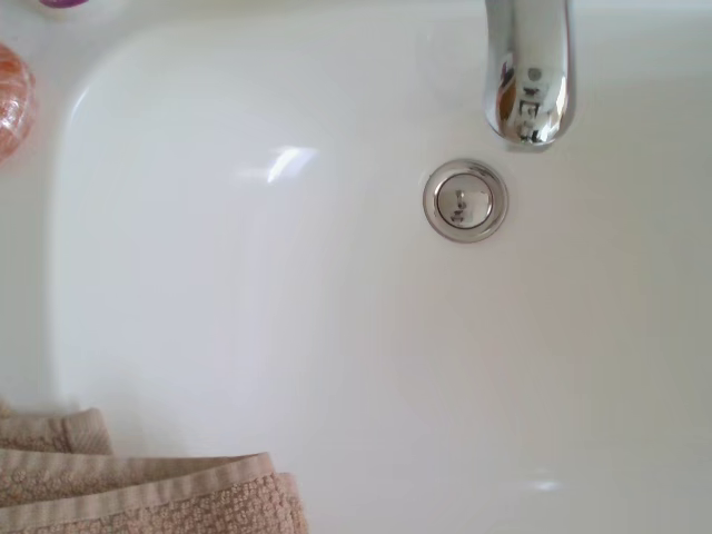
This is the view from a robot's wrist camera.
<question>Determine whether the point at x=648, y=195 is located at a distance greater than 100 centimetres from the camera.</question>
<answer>No</answer>
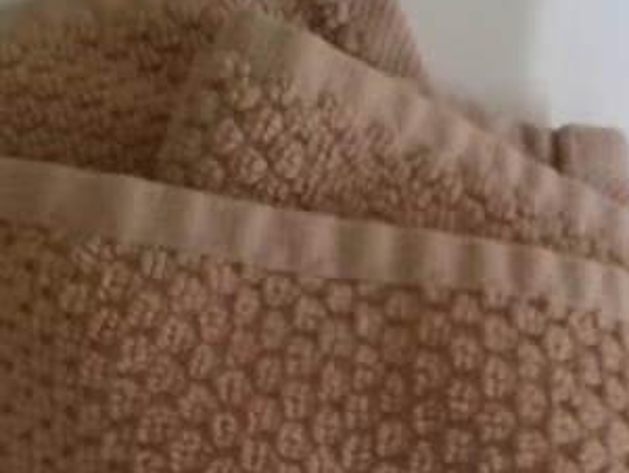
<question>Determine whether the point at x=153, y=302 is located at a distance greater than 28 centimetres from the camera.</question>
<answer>No</answer>
